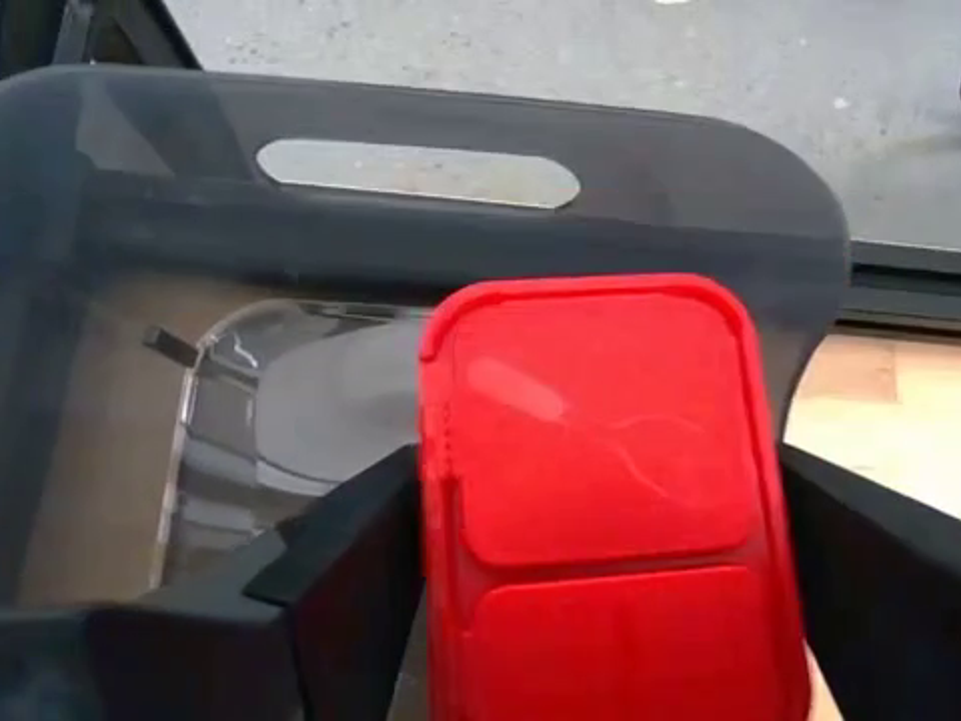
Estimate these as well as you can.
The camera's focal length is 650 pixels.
Suppose the dark grey bin near (83, 261) gets bumped leftward in the photo. Does that move it toward the centre? no
Turning the photo upside down by flipping it top to bottom, on which side would the dark grey bin near (83, 261) appear, left or right? left
